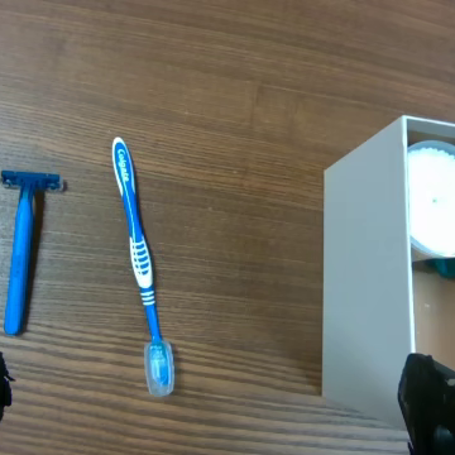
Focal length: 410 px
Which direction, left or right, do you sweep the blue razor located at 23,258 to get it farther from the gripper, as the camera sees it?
Left.
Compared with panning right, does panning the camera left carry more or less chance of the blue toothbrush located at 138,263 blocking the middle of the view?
More.
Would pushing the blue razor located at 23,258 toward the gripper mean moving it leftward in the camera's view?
No.
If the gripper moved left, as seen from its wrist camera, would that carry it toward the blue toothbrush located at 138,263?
Yes.
